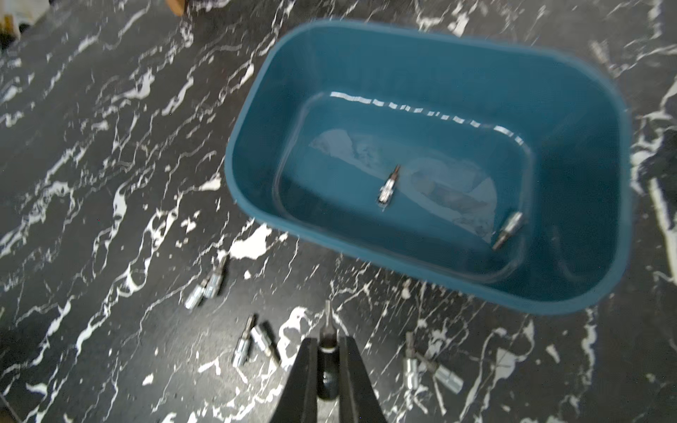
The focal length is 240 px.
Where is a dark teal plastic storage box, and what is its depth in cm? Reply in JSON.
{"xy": [501, 127], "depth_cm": 21.2}
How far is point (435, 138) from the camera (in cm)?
22.2
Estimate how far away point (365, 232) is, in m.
0.207
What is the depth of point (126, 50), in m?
0.304
